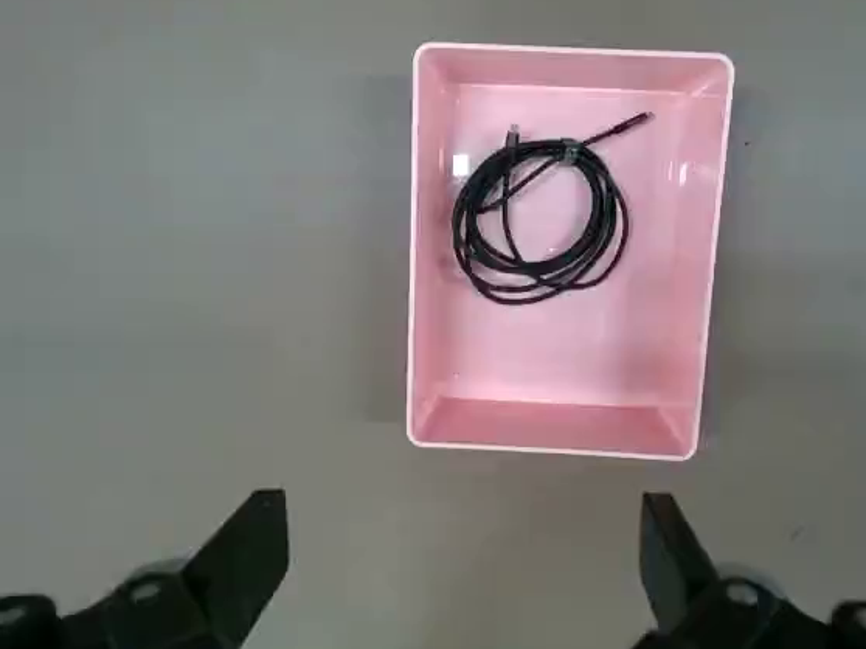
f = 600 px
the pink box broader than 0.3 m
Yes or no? No.
